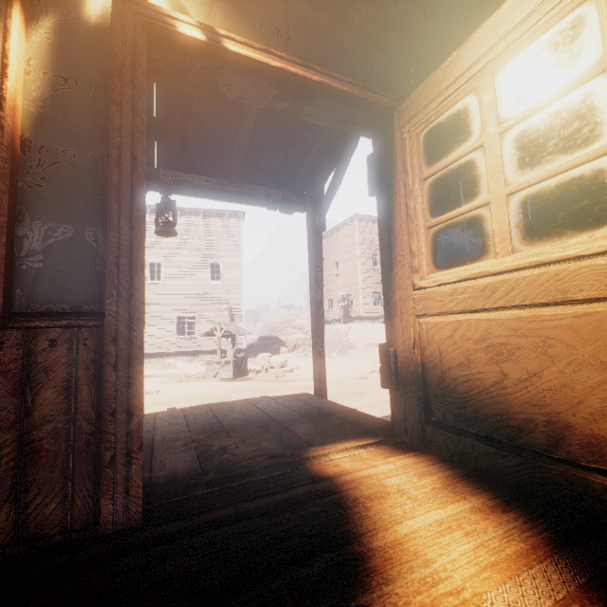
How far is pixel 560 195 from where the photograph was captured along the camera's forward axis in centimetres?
287

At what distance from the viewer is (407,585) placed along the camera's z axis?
846mm

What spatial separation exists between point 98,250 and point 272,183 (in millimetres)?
3109

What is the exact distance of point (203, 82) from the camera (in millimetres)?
1742

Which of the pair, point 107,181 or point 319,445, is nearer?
point 107,181

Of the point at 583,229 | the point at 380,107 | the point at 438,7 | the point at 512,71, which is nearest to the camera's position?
the point at 380,107

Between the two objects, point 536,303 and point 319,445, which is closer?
point 536,303

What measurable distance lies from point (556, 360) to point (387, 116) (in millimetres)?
1783

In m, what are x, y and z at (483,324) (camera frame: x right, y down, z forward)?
(0.87, 0.10, 1.47)

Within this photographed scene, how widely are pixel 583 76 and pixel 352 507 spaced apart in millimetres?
1887

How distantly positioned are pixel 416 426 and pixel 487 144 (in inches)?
62.0

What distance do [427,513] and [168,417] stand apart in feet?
8.09

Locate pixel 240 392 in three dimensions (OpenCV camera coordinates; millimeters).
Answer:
(-1865, 2623, 8977)

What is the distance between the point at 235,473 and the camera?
162cm

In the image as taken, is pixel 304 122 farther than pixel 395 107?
Yes

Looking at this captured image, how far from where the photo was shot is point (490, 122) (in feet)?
4.79

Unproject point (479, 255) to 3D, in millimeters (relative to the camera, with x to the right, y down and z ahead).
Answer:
(1336, -364, 2305)

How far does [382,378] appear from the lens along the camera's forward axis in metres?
2.06

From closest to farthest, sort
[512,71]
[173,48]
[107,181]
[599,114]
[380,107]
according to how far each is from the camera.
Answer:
[107,181] < [173,48] < [380,107] < [512,71] < [599,114]

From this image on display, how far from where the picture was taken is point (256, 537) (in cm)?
108

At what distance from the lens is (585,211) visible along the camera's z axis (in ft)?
10.5

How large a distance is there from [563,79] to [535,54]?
52 centimetres

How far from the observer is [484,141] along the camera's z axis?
1.49 meters
